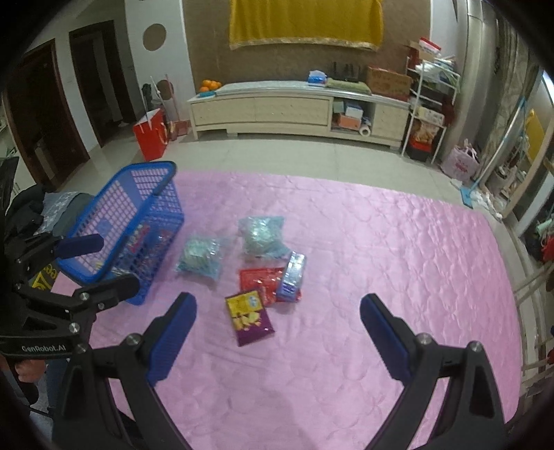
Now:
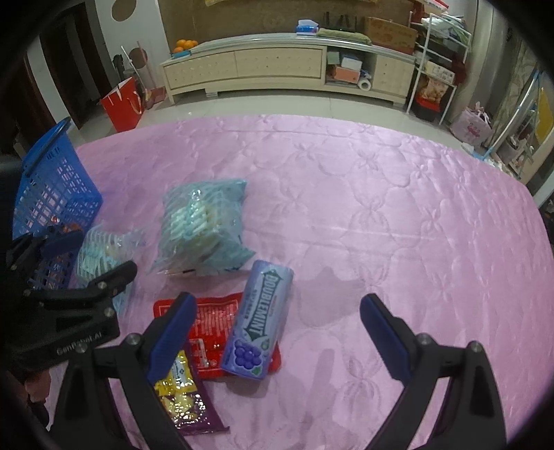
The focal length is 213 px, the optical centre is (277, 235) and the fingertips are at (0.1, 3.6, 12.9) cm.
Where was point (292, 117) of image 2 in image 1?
[306, 179]
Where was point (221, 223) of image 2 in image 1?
[276, 236]
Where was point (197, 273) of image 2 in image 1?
[261, 258]
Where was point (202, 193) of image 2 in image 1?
[266, 221]
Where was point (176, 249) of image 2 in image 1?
[257, 245]
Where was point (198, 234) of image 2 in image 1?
[267, 239]
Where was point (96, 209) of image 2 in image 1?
[179, 224]
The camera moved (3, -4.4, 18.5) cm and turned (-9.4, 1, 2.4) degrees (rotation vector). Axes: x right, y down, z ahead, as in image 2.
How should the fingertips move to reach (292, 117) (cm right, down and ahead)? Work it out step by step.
In image 1: (306, 179)
Lens distortion: too large to triangulate
Estimated depth ≈ 26.0 cm
Right of the camera ≈ 2.0 cm
Down from the camera ≈ -16.3 cm
Offset = (right, down, depth) - fingertips = (2.0, -16.3, 26.0) - (0.1, 3.6, 12.9) = (1.9, -19.9, 13.1) cm
Would the fingertips close on that exact spot? no
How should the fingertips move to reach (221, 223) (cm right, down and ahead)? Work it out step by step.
In image 1: (276, 236)
Lens distortion: small
Without the rotation = (276, 236) rotated by (9.4, -1, -2.4) degrees = (272, 201)
Shift in x = 272 - 221 = 51 px
Pixels from centre = 272 - 277 = -5 px
Depth = (focal length · move right - pixels from centre · move ahead) / shift = (213 · 3 - (-5) · 18.5) / 51 = (639 - (-92.5)) / 51 = 731.5 / 51 = 14.3 cm
Right of the camera = (x - centre x) · depth / focal length = (221 - 277) · 14.3 / 213 = -3.8 cm
Down from the camera = (y - centre y) · depth / focal length = (223 - 235) · 14.3 / 213 = -0.8 cm
Offset = (right, down, depth) - fingertips = (-3.8, -0.8, 14.3) - (0.1, 3.6, 12.9) = (-3.9, -4.4, 1.4) cm
Would the fingertips close on that exact spot? no
